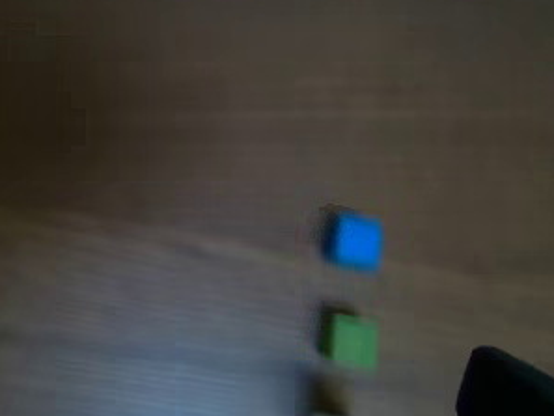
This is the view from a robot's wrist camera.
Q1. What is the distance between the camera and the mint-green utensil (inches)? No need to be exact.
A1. No mint-green utensil in view, so I can't say.

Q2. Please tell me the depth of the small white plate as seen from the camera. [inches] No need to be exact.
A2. I don't see any small white plate in this image.

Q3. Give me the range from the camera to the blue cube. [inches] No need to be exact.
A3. The blue cube sits about 16 in away.

